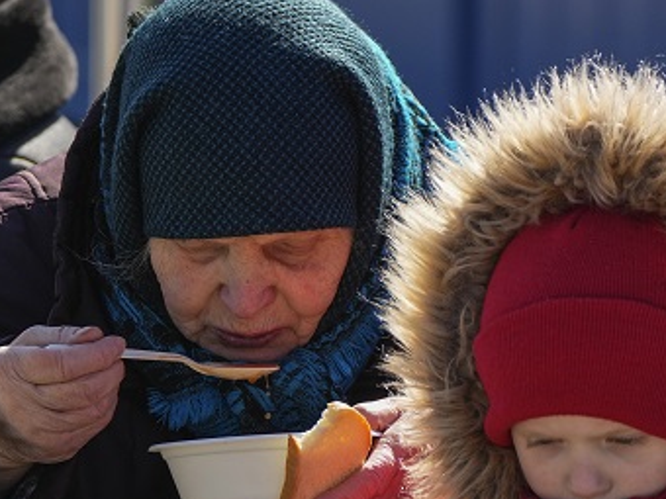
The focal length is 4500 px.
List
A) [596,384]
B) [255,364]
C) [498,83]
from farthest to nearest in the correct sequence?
[498,83] > [255,364] > [596,384]

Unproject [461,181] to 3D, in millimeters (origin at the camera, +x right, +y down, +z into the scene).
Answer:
(122, -65, 4286)

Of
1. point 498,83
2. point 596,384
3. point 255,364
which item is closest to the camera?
point 596,384

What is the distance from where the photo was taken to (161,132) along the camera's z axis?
4.70 m

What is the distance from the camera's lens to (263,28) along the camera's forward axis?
4.74m

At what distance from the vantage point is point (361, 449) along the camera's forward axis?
446 centimetres

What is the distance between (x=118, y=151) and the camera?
188 inches

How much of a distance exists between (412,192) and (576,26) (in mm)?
11724

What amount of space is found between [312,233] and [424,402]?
0.47m

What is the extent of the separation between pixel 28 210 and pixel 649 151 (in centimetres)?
121

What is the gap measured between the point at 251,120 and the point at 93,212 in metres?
0.42

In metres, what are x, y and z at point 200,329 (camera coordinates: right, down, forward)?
(-0.14, 0.09, 4.82)

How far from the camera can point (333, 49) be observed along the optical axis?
4.74 metres

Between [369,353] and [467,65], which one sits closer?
[369,353]

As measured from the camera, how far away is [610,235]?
4.07 m

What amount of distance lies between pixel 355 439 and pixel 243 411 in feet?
1.15

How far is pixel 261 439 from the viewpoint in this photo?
4.25 m

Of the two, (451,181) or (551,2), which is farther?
(551,2)

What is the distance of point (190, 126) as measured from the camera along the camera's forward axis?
4.66m

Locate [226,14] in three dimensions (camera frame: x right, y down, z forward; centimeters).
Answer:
(-11, -25, 477)

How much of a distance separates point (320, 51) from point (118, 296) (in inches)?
14.8

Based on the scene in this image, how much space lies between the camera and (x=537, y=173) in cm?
417
